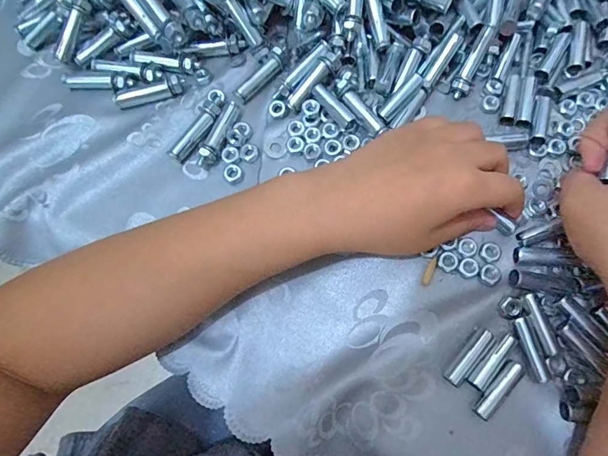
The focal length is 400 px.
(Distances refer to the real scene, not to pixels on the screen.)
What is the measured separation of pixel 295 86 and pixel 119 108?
0.441 feet

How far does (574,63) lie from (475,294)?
19.7cm

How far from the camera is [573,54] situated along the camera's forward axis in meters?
0.29

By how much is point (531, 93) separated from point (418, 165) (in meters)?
0.14

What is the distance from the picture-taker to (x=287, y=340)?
0.26 m

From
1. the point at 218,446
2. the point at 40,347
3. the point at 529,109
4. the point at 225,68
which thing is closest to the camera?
the point at 40,347

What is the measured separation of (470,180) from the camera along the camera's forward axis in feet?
0.69

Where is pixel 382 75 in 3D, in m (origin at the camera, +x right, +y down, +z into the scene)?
(0.058, -0.112, 0.290)

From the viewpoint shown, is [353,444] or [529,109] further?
[529,109]

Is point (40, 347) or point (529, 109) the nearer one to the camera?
point (40, 347)

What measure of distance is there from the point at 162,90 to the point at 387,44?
0.572ft

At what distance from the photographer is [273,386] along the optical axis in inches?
9.82

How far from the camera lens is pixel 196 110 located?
301 millimetres

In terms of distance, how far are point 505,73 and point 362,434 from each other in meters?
0.28

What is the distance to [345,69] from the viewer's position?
0.30 metres

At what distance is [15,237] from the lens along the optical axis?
299 millimetres

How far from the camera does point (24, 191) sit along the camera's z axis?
29.3cm

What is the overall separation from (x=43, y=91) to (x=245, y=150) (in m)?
0.17

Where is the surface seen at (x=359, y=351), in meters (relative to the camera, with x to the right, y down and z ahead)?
(0.035, 0.077, 0.249)

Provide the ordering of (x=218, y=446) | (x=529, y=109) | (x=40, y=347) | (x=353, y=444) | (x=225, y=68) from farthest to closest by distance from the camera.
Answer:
(x=218, y=446) > (x=225, y=68) > (x=529, y=109) > (x=353, y=444) > (x=40, y=347)

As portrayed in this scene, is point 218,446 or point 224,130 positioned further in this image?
point 218,446

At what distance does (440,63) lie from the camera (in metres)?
0.29

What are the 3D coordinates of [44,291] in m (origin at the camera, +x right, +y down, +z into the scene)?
(-0.146, 0.036, 0.234)
